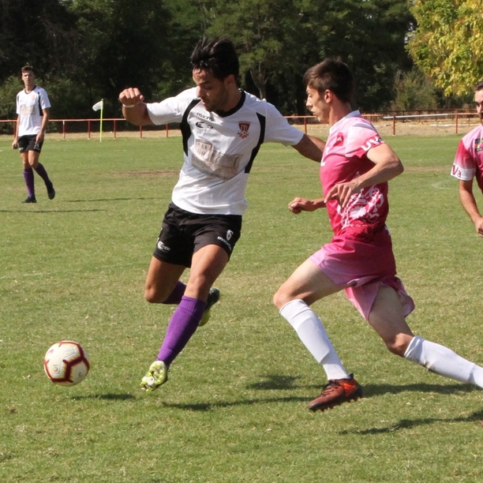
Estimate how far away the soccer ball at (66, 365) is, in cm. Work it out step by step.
Edge pixels: (43, 363), (89, 363)
Physical span ≈ 24.3 cm
Apparent span = 89 − 43 = 46 px
Focal length ≈ 1980 px
Depth = focal length × physical span / apparent span = 1980 × 24.3 / 46 = 1046.0 cm
